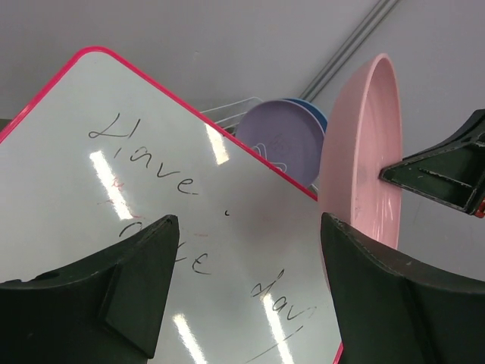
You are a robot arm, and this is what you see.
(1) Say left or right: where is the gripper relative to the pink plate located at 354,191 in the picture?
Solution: left
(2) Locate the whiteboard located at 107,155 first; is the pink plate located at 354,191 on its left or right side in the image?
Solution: right
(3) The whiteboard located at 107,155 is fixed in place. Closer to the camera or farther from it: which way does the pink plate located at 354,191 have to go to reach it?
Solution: farther
